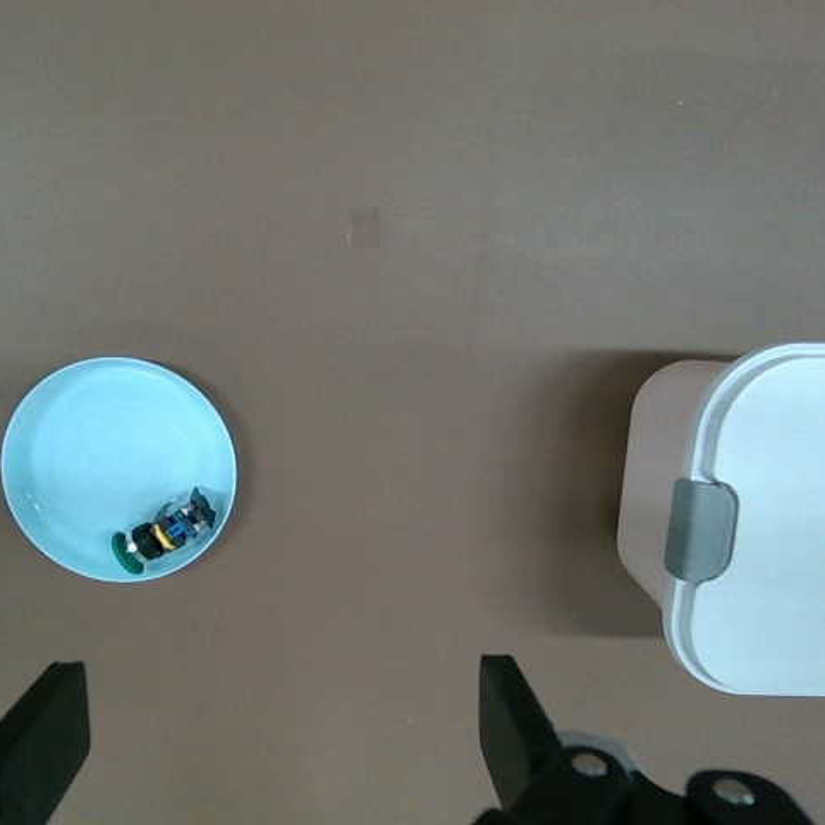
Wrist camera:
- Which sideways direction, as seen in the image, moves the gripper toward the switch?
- Left.
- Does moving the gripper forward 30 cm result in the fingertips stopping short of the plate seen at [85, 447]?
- Yes.
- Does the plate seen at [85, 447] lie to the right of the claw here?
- No.
